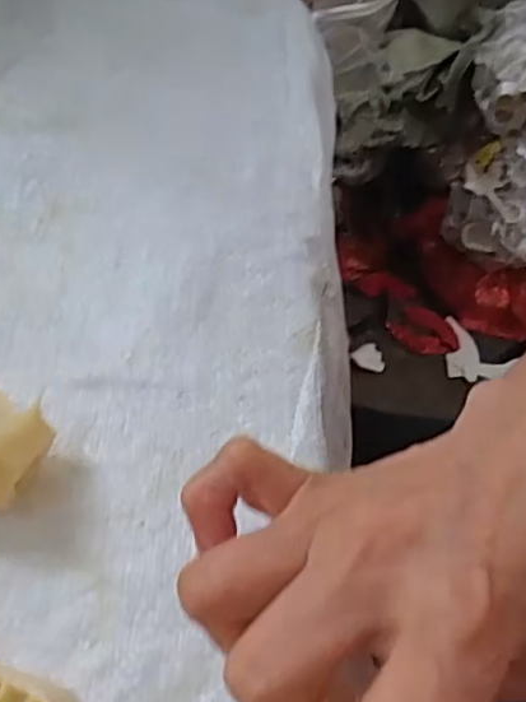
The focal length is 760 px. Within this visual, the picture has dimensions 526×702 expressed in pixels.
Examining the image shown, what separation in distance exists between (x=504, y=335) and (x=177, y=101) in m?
0.93

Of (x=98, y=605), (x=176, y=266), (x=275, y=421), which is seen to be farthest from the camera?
(x=176, y=266)

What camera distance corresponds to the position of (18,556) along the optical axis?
0.962ft

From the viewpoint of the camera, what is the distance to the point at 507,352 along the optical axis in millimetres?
1229

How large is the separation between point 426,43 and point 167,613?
3.832 ft

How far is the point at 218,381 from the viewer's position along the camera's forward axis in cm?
33.7

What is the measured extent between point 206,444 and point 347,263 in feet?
3.37

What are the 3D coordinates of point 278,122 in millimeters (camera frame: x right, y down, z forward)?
(9, -136, 448)

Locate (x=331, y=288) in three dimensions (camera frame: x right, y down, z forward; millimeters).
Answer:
(35, -32, 381)

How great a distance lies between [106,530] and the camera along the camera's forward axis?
297mm

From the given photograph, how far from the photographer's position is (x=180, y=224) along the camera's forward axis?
39.0cm

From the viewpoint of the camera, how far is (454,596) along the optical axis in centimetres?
17.0

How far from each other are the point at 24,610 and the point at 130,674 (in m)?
0.05

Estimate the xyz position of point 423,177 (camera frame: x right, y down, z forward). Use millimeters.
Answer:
(278, -300, 1289)

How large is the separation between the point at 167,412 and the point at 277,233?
4.55 inches

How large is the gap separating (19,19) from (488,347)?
0.94 meters

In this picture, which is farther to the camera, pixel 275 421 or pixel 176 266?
pixel 176 266

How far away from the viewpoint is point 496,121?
118.2 cm

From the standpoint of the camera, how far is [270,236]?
1.267 feet

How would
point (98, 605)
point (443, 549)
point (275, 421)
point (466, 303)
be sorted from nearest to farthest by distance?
point (443, 549) → point (98, 605) → point (275, 421) → point (466, 303)

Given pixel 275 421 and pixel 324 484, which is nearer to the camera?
pixel 324 484

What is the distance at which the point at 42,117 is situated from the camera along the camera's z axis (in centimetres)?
44.4

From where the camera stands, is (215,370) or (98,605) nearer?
(98,605)
